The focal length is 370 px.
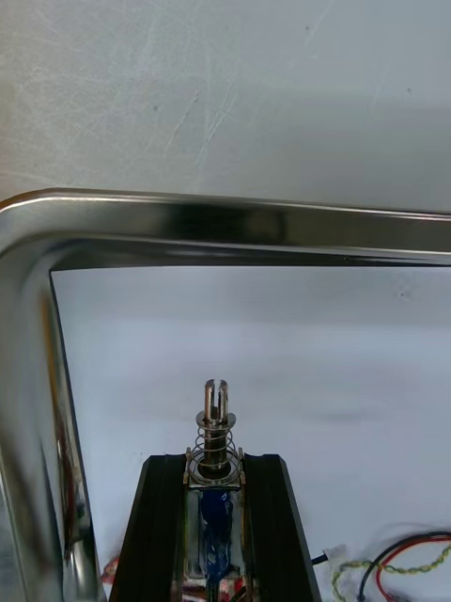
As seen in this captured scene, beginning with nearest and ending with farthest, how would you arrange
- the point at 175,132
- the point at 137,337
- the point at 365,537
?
the point at 175,132
the point at 137,337
the point at 365,537

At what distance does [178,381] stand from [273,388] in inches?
1.49

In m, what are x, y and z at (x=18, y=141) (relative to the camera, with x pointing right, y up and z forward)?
(-0.060, 0.045, 0.110)

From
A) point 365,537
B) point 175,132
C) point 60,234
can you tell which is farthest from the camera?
point 365,537

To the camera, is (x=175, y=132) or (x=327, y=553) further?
(x=327, y=553)

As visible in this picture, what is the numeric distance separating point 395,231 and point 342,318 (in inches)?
1.91

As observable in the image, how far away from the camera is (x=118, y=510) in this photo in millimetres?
165

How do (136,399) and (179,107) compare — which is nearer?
(179,107)

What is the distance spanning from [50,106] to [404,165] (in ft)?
0.372

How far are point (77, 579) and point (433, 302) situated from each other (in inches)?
7.82

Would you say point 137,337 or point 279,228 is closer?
point 279,228

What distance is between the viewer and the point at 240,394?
147 millimetres

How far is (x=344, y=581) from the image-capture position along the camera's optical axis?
200 millimetres

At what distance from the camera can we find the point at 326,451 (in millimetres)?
163

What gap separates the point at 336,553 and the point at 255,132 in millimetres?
207

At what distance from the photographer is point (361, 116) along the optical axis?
116 millimetres

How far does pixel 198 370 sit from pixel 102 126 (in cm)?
9.0

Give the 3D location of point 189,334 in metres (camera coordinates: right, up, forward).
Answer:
(-0.010, -0.016, 0.135)

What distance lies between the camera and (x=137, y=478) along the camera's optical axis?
15.8cm

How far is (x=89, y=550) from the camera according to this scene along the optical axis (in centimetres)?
17.1

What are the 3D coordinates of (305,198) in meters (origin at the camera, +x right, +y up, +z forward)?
(0.030, 0.031, 0.124)

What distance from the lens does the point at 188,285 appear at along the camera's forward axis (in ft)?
0.422

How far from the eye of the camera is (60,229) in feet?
0.300
